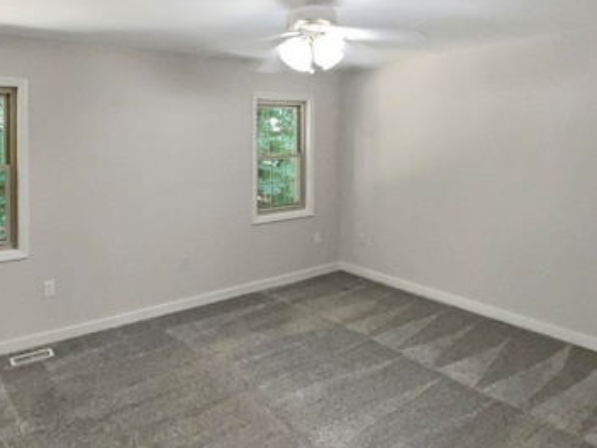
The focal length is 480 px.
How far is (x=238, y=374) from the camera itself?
335 centimetres

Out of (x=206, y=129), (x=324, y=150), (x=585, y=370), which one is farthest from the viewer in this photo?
(x=324, y=150)

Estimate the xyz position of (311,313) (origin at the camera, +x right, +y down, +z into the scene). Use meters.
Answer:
(0.09, 0.81, 4.53)

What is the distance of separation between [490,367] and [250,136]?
289 centimetres

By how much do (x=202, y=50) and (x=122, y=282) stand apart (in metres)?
2.13

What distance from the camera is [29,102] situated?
133 inches

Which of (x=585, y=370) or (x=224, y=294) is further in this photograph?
(x=224, y=294)

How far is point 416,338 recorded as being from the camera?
4.04 m

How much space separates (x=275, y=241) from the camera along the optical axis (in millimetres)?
5224

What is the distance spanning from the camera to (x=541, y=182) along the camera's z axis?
4.10m

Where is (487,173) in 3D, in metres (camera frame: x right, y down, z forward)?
(1.64, -0.46, 4.43)

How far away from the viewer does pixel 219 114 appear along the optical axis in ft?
14.9

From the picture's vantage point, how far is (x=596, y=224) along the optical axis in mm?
3837

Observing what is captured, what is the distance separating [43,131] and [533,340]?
4.15m

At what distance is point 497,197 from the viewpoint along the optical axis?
4.39 m

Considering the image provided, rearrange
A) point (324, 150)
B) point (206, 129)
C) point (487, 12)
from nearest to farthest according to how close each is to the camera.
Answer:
point (487, 12) < point (206, 129) < point (324, 150)

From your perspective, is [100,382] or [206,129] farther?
[206,129]

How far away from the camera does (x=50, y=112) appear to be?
11.5ft

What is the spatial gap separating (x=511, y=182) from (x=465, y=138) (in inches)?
22.7

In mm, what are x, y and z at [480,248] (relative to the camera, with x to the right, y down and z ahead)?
(1612, 206, 4559)

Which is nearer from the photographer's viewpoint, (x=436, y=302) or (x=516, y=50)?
(x=516, y=50)

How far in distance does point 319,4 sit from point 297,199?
3140 mm

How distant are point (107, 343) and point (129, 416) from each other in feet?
3.55
